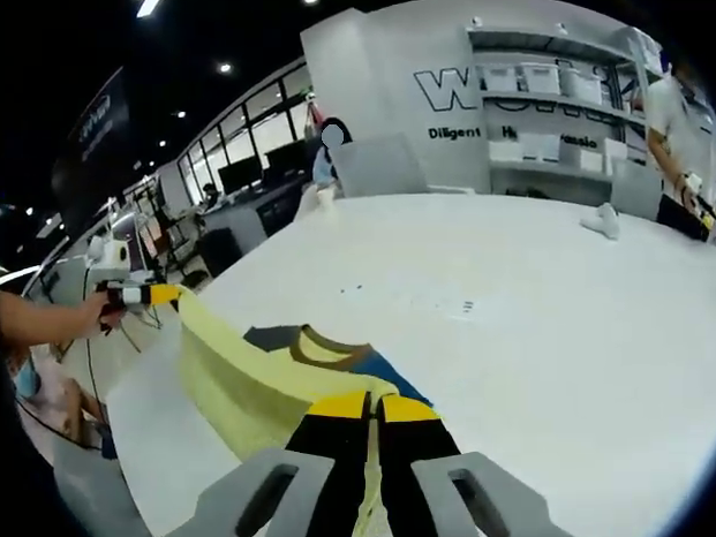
Question: Depth estimate for the point at (356, 252), please.
(1) 2ft
(2) 1ft
Answer: 1

Question: Give me the depth of the shirt near (332, 358). Roughly is fine.
Answer: 1ft

Question: If I'm looking through this camera, how far away is the point at (447, 136)?
(1) 3ft
(2) 7ft
Answer: 2

Question: In this image, is the point at (271, 242) over 2.1ft away from the camera?
(1) Yes
(2) No
Answer: 1

Question: Compute the depth of the point at (447, 211) in camera coordinates.
(1) 1ft
(2) 2ft
Answer: 2

Question: distance from camera to the point at (202, 146)?
(1) 27ft
(2) 52ft
(3) 100ft
(4) 14ft
Answer: 4

Question: Can you tell how far the point at (208, 194) is from the camera?
(1) 27ft
(2) 13ft
(3) 6ft
(4) 55ft
Answer: 2

